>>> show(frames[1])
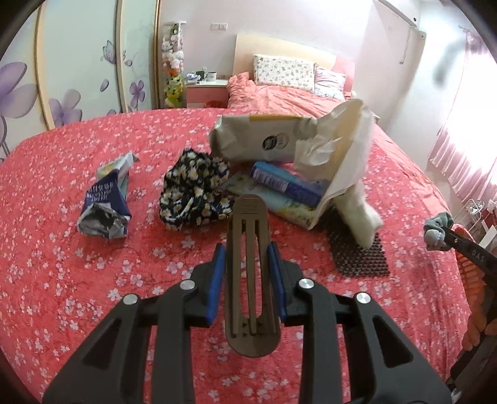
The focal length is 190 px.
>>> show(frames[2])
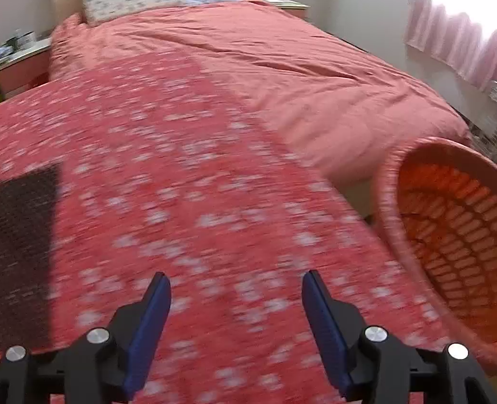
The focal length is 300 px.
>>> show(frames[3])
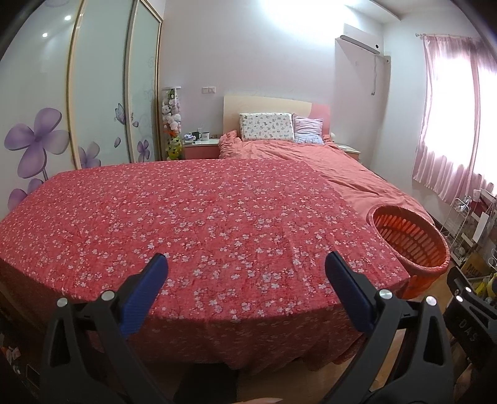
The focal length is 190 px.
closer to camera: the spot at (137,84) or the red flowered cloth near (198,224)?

The red flowered cloth near (198,224), by the look of it.

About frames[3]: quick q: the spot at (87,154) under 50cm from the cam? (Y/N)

N

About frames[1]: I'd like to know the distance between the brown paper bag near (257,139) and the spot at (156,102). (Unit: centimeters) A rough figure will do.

About 226cm.

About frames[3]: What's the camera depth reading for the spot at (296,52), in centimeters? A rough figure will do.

The camera is 188cm from the spot at (296,52).

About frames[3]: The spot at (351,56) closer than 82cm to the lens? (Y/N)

N

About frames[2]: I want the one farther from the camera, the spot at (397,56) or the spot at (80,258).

The spot at (397,56) is deeper.

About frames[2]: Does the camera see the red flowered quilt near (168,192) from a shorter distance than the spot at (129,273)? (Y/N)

N

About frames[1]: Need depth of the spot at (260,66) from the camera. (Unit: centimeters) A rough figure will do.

The camera is 151cm from the spot at (260,66).

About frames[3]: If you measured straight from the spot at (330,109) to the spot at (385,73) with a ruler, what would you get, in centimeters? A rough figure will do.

About 139cm, straight-line.

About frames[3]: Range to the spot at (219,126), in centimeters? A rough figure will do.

I'd say 229cm.

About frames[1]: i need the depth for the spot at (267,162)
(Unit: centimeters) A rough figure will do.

That's 19cm.

